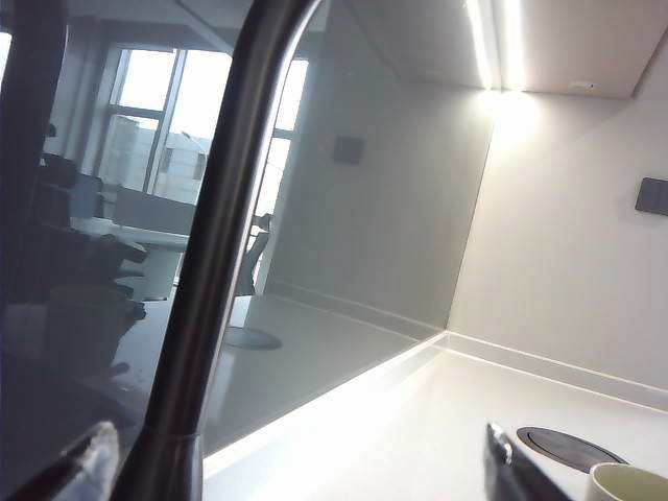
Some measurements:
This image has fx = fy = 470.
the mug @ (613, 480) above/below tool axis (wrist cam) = down by 29.8 cm
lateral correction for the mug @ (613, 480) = right
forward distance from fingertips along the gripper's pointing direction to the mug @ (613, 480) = 20.5 cm
